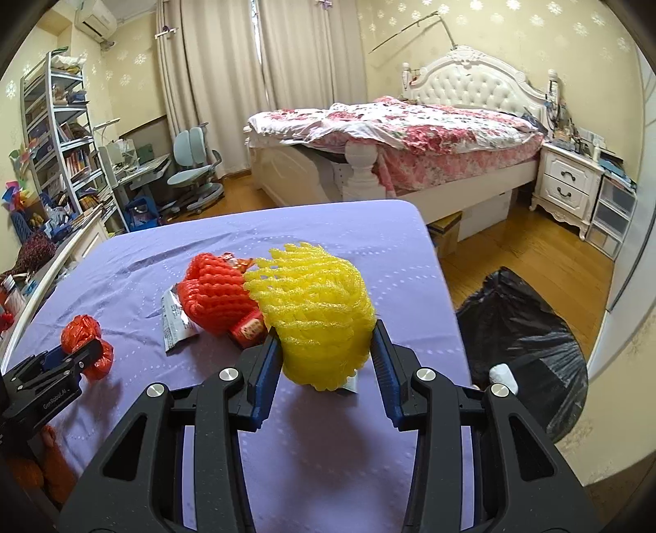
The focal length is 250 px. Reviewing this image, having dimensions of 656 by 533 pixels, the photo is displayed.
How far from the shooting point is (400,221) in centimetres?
31.7

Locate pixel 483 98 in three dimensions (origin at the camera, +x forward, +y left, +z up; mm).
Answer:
(1616, -1410, 1528)

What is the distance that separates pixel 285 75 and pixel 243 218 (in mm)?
2797

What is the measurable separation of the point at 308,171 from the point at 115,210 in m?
1.648

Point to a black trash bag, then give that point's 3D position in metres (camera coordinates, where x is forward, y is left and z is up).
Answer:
[521,339], at (0.321, -0.323, -0.127)

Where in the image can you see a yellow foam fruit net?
(316,311)

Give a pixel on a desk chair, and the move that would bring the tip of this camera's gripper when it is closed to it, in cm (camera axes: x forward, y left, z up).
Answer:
(193, 164), offset (195.8, 134.4, 102.2)

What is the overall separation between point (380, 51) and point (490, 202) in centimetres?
273.7

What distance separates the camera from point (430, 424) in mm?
53

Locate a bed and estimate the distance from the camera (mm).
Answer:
(410,139), 699 mm

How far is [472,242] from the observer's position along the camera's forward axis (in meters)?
1.226

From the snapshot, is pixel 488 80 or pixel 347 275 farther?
pixel 488 80

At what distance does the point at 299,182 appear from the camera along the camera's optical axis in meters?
1.190

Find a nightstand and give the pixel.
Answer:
[570,185]

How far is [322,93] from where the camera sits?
2545 millimetres

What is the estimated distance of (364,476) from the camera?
10.7 centimetres

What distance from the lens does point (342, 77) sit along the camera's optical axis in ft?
8.310

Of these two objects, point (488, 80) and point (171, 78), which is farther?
point (171, 78)

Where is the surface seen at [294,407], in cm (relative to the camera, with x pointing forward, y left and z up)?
(15.1, 2.4, -9.7)

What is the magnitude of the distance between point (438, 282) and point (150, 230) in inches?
21.95

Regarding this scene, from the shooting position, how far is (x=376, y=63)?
2562mm

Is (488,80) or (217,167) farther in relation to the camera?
(217,167)
